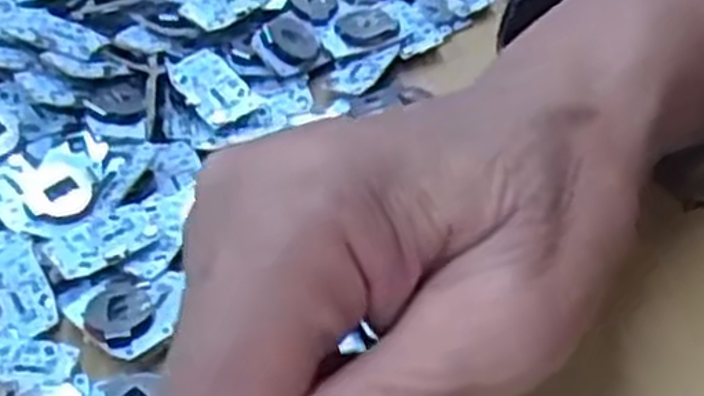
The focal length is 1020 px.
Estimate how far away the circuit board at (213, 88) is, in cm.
32.2
